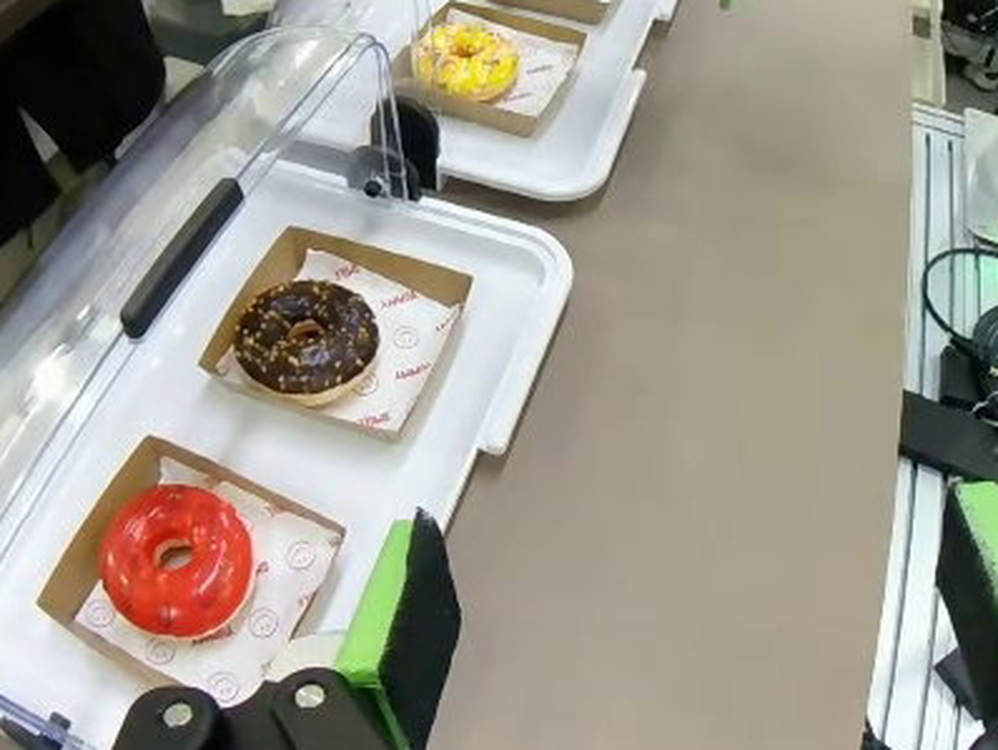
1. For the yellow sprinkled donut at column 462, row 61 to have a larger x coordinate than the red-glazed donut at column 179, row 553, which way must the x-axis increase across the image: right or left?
right
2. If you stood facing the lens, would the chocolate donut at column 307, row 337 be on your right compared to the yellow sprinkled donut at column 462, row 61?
yes
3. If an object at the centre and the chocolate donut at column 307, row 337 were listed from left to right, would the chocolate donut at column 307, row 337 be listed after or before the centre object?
before
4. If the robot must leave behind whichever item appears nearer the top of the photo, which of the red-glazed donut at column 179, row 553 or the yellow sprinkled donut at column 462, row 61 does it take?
the red-glazed donut
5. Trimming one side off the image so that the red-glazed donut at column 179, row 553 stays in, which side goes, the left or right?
right
